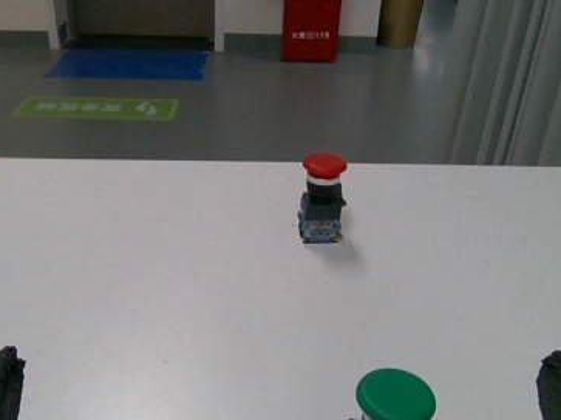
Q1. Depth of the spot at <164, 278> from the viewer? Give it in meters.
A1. 0.500 m

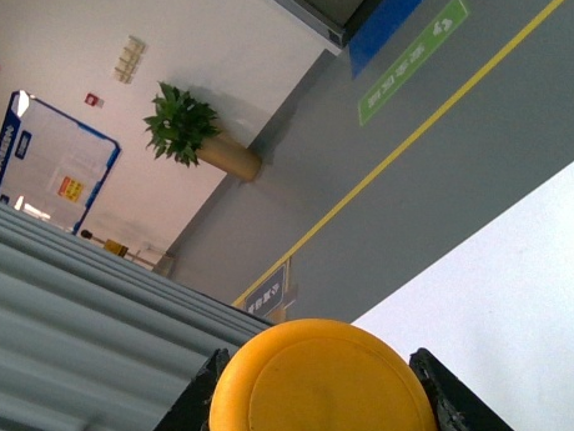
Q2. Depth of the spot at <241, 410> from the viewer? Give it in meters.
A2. 0.072 m

